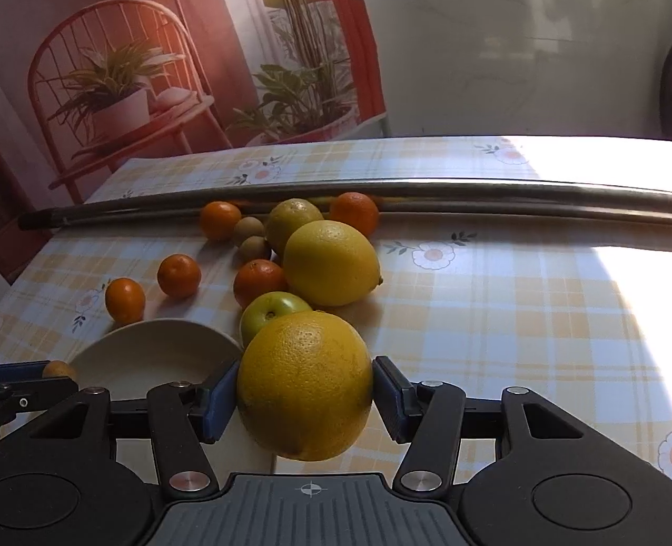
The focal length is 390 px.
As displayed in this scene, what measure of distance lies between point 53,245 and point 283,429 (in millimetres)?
498

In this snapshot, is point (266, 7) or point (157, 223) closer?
point (157, 223)

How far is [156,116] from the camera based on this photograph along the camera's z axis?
815mm

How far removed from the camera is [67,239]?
1.428 ft

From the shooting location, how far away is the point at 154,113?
2.653 feet

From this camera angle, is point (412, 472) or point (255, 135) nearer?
point (412, 472)

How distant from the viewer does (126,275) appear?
347 millimetres

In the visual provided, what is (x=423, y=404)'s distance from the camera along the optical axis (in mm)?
100

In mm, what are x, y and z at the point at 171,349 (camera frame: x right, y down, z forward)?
(-109, 52, 243)

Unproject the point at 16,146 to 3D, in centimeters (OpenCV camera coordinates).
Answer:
(-73.9, -30.1, 65.5)

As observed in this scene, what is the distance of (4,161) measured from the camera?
0.652 meters

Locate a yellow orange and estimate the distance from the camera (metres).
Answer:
[305, 388], 0.113 metres

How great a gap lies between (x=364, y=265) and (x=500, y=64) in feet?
4.023

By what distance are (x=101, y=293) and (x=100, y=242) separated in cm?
10.1

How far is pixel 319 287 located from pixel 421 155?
218 mm

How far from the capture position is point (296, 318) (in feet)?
0.428

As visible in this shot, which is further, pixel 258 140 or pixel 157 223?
pixel 258 140

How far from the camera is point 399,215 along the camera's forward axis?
1.044 feet
